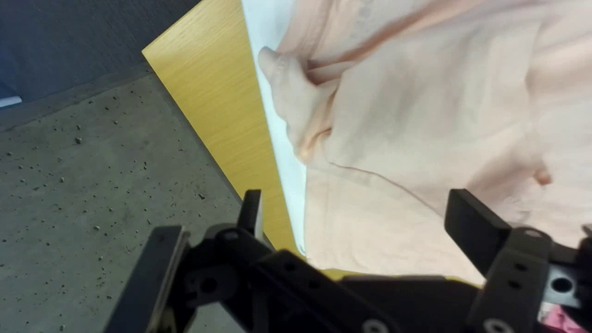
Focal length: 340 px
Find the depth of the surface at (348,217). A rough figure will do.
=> 29 centimeters, roughly.
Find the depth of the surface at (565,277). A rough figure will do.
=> 11 centimeters, roughly.
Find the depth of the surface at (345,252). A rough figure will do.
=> 31 centimeters, roughly.
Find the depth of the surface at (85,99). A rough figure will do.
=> 39 centimeters, roughly.
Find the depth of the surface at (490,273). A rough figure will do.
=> 9 centimeters, roughly.
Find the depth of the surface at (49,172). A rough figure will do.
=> 33 centimeters, roughly.
